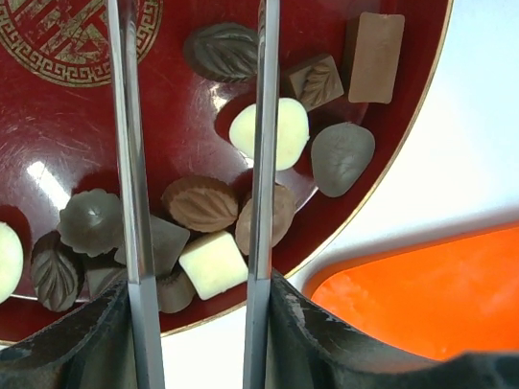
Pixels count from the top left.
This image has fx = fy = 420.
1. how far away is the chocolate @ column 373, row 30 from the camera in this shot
0.173 m or so.
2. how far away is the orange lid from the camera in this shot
0.251 m or so.
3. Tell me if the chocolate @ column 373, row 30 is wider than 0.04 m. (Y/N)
N
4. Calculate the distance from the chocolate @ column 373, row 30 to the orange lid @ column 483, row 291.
The distance is about 0.177 m.
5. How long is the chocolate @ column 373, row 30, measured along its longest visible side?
0.035 m, roughly.
